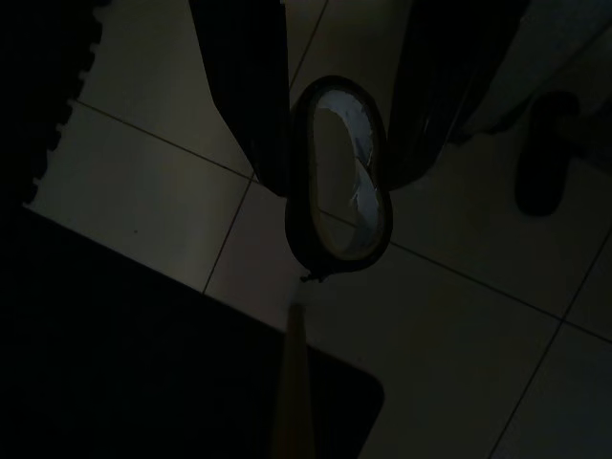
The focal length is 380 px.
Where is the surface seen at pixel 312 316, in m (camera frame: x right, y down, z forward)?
(0.012, 0.145, 0.709)

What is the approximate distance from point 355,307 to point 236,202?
29.3 centimetres

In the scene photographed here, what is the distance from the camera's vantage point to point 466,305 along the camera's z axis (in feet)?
2.190

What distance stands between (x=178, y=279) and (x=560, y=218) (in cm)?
69.5

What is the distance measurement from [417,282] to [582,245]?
27.9cm

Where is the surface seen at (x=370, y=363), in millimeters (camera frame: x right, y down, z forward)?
(120, 232, 701)

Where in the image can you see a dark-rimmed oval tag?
(338,196)

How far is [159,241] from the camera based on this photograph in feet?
2.419

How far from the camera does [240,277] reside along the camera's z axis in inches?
28.41

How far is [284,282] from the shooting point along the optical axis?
27.97 inches

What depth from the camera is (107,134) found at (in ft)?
2.407

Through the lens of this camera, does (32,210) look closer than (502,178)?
No

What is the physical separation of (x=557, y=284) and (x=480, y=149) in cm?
26.5

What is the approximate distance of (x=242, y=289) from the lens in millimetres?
723

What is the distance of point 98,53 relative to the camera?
72.1 centimetres

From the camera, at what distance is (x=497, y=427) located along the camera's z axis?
26.73 inches

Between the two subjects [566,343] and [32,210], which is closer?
[566,343]
